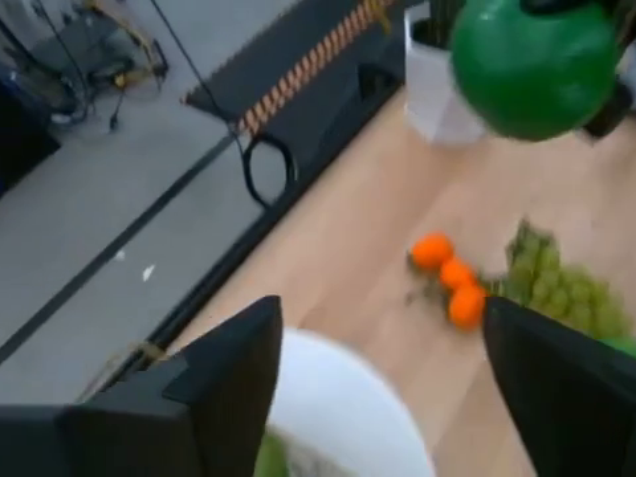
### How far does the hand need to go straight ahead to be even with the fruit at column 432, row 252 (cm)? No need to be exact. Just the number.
34

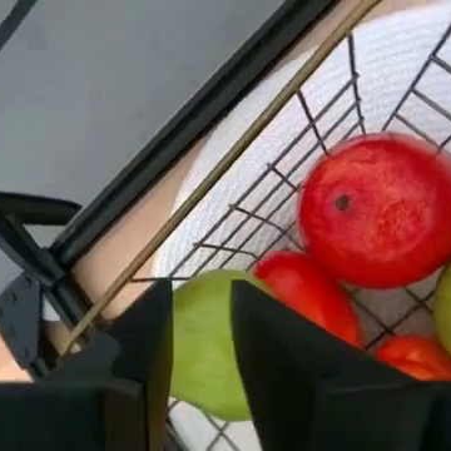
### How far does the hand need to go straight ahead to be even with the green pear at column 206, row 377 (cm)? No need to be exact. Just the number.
4

